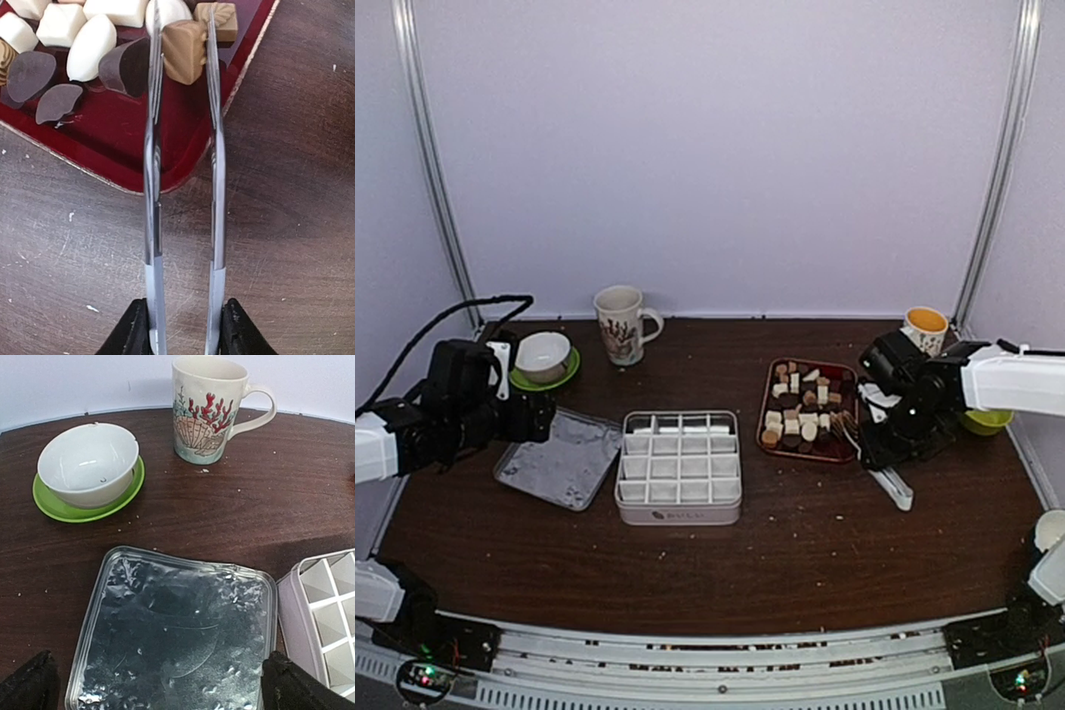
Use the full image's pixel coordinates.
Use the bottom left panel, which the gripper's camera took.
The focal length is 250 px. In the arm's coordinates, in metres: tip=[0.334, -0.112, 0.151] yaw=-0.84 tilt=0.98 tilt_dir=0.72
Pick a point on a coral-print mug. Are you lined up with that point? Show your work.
Coral-print mug: pixel (207, 407)
Going straight down, the gripper lands at: (159, 674)
Gap right in the picture ≈ 0.055 m
Gap up in the picture ≈ 0.259 m
Picture right, in the arm's axes = (cos(yaw), sin(yaw)) = (cos(-0.84), sin(-0.84)) = (0.667, -0.745)
Picture up, in the arm's axes = (-sin(yaw), cos(yaw)) = (0.745, 0.667)
Move = gap right × picture right + gap up × picture up = 0.055 × (0.667, -0.745) + 0.259 × (0.745, 0.667) = (0.230, 0.132) m
Goal = tip + move = (0.334, -0.112) + (0.230, 0.132) = (0.564, 0.020) m
Distance to move = √(0.230² + 0.132²) = 0.265 m
Lined up (within 0.02 m)? 0.265 ≥ 0.02, so no
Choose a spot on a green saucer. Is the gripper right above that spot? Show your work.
Green saucer: pixel (86, 514)
Going straight down, the gripper lands at: (159, 674)
Gap right in the picture ≈ -0.087 m
Gap up in the picture ≈ 0.174 m
Picture right, in the arm's axes = (cos(yaw), sin(yaw)) = (cos(-0.84), sin(-0.84)) = (0.667, -0.745)
Picture up, in the arm's axes = (-sin(yaw), cos(yaw)) = (0.745, 0.667)
Move = gap right × picture right + gap up × picture up = -0.087 × (0.667, -0.745) + 0.174 × (0.745, 0.667) = (0.072, 0.181) m
Goal = tip + move = (0.334, -0.112) + (0.072, 0.181) = (0.406, 0.069) m
Distance to move = √(0.072² + 0.181²) = 0.195 m
Lined up (within 0.02 m)? 0.195 ≥ 0.02, so no
